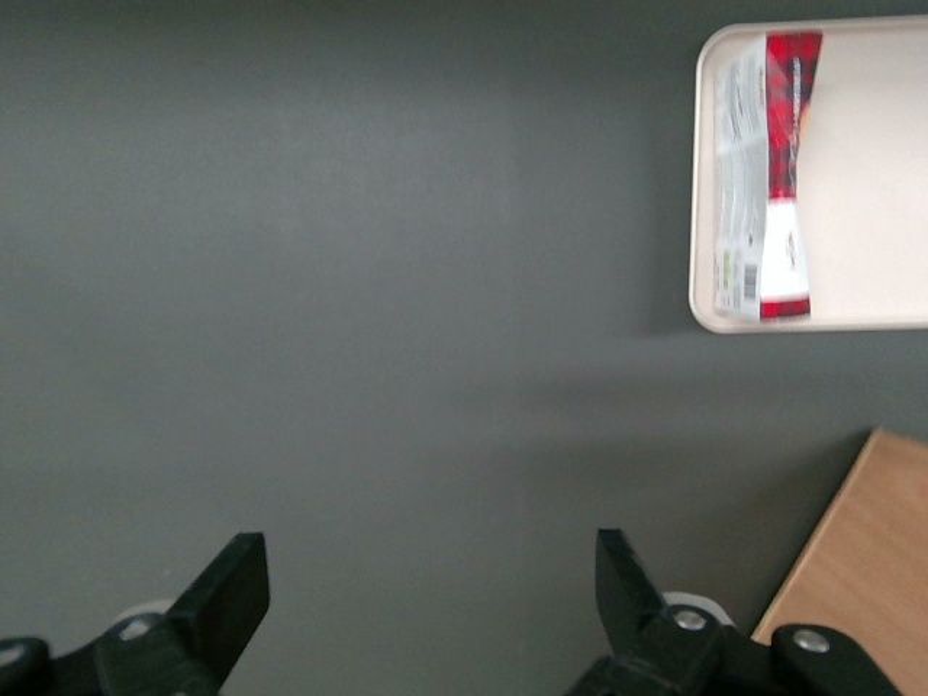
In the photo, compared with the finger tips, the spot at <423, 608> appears lower.
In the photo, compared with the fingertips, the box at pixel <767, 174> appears higher.
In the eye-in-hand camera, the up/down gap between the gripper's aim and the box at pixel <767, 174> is 14 cm up.
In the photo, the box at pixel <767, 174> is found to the right of the gripper.
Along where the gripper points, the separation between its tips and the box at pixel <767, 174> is 29 cm.
